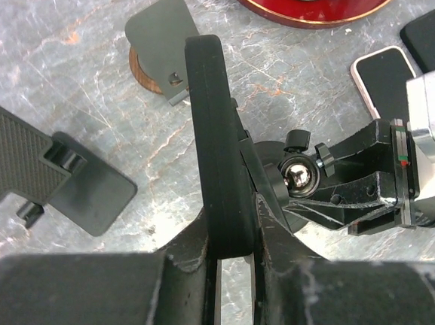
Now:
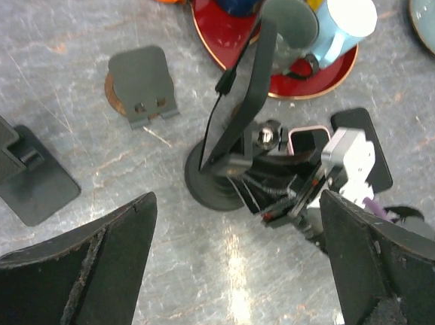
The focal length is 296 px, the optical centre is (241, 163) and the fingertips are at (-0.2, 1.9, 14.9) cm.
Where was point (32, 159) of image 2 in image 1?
[74, 163]
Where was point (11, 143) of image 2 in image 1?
[47, 150]
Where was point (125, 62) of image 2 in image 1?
[143, 24]
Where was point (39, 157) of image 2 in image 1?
[80, 159]
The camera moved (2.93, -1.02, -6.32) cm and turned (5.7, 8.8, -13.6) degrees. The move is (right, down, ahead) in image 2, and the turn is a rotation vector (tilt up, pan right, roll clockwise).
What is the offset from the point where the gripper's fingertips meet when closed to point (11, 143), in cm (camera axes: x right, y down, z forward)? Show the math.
Match in image 1: (47, 150)
Lens distortion: small
Corrected for the turn = (47, 150) rotated by (-5.7, -8.8, 13.6) degrees = (-17, 123)
Parallax in x = -17 - 11 = -28 px
Pixels from centre = -17 - 241 = -258 px
Depth = (focal length * move right - pixels from centre * move ahead) / parallax = (296 * 2.93 - (-258) * (-6.32)) / (-28) = (867.28 - 1630.56) / (-28) = -763.28 / (-28) = 27.3 cm
Right of the camera: about -21.5 cm
Down from the camera: about -1.8 cm
Offset = (right, down, depth) - fingertips = (-21.5, -1.8, 27.3) - (-0.2, 1.9, 14.9) = (-21.3, -3.7, 12.4) cm
Would closing now pinch that exact spot? no
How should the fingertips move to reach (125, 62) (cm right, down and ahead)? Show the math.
Match in image 1: (143, 24)
Lens distortion: small
Corrected for the turn = (143, 24) rotated by (-5.7, -8.8, 13.6) degrees = (129, 27)
Parallax in y = 27 - 62 = -35 px
Pixels from centre = 27 - 163 = -136 px
Depth = (focal length * move down - pixels from centre * move ahead) / parallax = (296 * (-1.02) - (-136) * (-6.32)) / (-35) = (-301.92 - 859.52) / (-35) = -1161.44 / (-35) = 33.2 cm
Right of the camera: about -13.1 cm
Down from the camera: about -11.4 cm
Offset = (right, down, depth) - fingertips = (-13.1, -11.4, 33.2) - (-0.2, 1.9, 14.9) = (-12.9, -13.3, 18.3) cm
Would closing now pinch that exact spot? no
